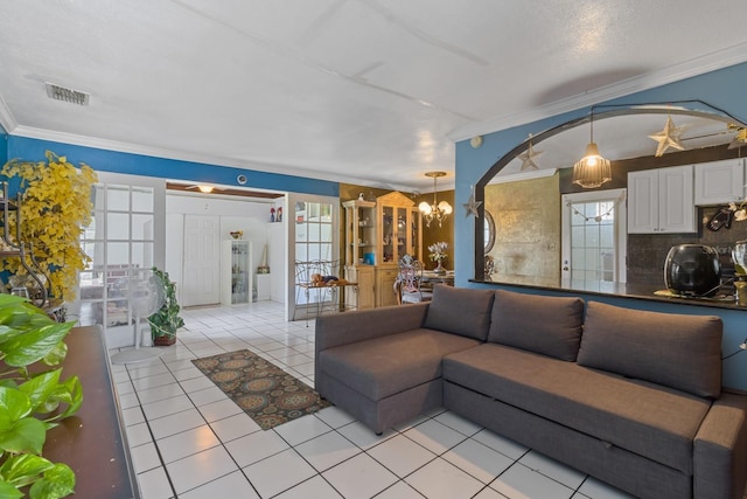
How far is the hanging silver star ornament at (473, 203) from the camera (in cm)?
364.8
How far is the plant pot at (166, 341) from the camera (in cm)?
435.5
